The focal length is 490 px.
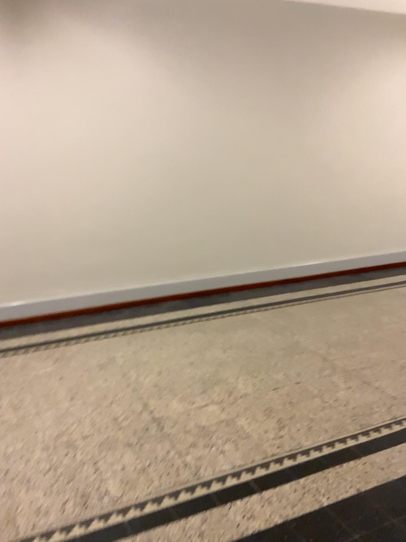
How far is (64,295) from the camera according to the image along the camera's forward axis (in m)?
4.72

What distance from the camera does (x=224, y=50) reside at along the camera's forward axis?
492 cm

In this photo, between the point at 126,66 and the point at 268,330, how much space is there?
276 cm

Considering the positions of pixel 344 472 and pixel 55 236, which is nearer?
pixel 344 472

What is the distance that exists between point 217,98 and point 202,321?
7.49 ft

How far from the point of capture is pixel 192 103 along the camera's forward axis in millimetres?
4898

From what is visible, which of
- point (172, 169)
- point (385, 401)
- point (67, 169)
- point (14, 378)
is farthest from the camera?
point (172, 169)

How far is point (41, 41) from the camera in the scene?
4.19 meters

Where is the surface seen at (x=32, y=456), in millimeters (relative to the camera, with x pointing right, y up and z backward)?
(-881, -958, -2514)

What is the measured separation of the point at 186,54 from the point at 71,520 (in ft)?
13.7

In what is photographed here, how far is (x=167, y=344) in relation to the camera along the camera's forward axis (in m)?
4.00

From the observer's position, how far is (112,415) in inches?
114

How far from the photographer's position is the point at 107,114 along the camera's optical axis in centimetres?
456

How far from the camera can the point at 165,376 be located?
134 inches

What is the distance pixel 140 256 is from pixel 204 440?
2.66 m

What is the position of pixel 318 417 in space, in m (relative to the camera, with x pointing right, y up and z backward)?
(0.67, -0.85, -2.82)

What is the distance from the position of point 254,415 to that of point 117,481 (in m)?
0.92

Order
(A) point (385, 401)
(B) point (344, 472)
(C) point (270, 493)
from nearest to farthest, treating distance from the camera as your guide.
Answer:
1. (C) point (270, 493)
2. (B) point (344, 472)
3. (A) point (385, 401)

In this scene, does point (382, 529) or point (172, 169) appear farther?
point (172, 169)

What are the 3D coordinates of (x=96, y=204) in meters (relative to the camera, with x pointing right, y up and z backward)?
(-1.03, 0.64, -4.69)

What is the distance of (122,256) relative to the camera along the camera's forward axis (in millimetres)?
4903

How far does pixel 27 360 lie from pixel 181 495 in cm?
199

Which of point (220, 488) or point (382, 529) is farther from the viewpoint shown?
point (220, 488)
